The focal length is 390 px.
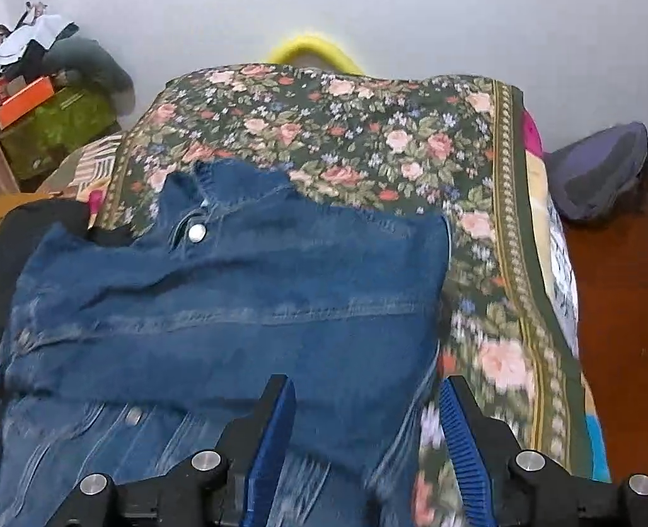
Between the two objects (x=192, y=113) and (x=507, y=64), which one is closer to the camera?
(x=192, y=113)

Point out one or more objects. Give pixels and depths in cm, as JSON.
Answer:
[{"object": "bedspread", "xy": [375, 139], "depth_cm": 61.4}, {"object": "grey bag", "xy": [602, 171], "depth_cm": 102.0}]

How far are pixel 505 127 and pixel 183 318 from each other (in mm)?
590

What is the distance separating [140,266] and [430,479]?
0.335m

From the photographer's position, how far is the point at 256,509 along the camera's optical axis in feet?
0.215

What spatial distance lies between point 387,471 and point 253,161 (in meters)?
0.498

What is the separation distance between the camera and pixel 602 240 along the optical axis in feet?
3.601

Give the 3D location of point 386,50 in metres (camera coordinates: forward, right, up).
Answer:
(1.247, 0.208, 0.779)

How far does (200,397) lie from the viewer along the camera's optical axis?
0.270 meters

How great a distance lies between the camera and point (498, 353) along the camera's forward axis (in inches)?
10.94

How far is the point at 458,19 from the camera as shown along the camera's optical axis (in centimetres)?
109.3

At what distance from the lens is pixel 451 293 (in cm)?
33.7

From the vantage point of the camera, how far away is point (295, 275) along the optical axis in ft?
1.050

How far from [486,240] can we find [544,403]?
274 millimetres

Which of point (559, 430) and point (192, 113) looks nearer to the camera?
point (559, 430)

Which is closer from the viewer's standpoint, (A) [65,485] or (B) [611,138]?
(A) [65,485]

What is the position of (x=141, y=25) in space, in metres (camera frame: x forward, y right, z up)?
(1.309, -0.803, 1.025)

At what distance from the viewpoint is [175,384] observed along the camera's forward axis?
0.958 feet
